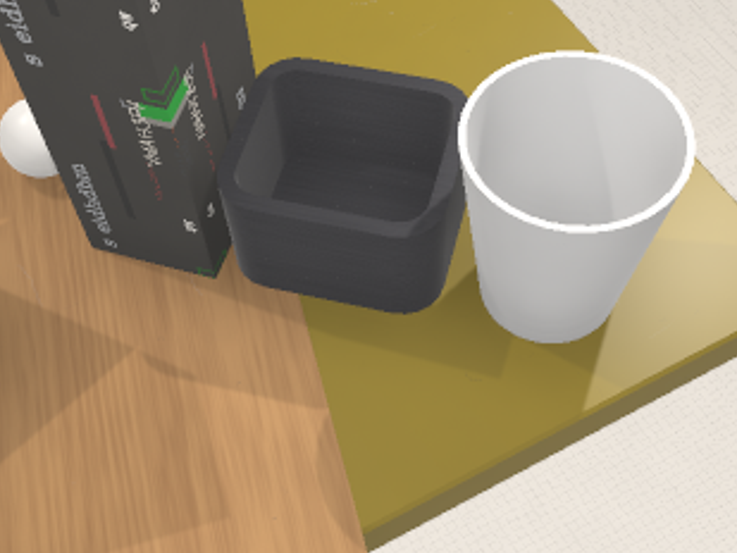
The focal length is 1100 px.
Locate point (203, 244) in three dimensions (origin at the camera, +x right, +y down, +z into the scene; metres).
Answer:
(-0.075, -0.015, 0.498)

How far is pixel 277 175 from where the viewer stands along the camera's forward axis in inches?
21.62

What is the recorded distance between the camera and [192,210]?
1.567ft

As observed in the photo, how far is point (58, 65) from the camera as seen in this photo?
41.9 centimetres

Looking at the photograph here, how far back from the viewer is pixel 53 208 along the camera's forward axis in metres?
0.550

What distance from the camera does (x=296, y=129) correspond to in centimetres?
54.5

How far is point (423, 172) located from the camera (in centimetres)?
55.0

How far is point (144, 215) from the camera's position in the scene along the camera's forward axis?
49.4 cm

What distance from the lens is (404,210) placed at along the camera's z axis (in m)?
0.537

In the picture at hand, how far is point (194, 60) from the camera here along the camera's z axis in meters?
0.437
